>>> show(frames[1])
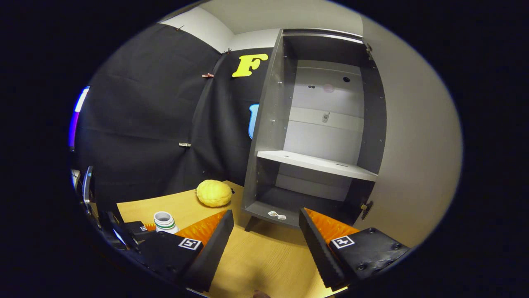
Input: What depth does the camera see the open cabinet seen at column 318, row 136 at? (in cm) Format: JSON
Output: {"result_cm": 51.1}
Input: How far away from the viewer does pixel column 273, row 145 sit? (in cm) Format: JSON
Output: {"result_cm": 44.3}
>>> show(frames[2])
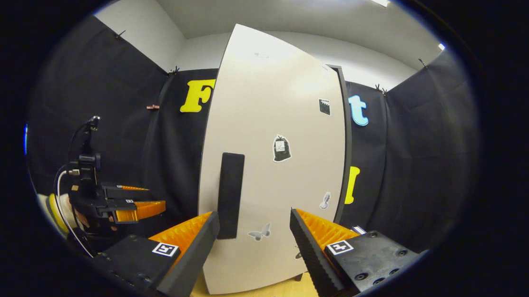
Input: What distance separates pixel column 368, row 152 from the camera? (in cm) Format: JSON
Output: {"result_cm": 80.6}
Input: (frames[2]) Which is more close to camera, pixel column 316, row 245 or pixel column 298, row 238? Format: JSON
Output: {"result": "pixel column 316, row 245"}
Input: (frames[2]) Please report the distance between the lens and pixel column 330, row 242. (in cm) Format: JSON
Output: {"result_cm": 7.6}
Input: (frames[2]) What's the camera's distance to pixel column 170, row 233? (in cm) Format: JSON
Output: {"result_cm": 8.3}
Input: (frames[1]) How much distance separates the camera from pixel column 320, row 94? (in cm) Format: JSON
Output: {"result_cm": 50.3}
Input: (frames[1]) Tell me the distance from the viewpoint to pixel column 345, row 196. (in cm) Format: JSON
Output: {"result_cm": 46.5}
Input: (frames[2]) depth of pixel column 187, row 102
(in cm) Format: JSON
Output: {"result_cm": 87.4}
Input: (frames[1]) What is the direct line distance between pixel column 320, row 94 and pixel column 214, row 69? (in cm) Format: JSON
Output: {"result_cm": 92.4}
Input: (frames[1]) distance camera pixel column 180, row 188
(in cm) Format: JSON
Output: {"result_cm": 81.6}
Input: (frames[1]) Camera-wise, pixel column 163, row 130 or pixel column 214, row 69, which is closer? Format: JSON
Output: {"result": "pixel column 163, row 130"}
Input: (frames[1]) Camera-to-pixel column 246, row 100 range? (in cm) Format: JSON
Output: {"result_cm": 76.6}
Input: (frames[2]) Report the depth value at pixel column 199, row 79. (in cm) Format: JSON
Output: {"result_cm": 91.9}
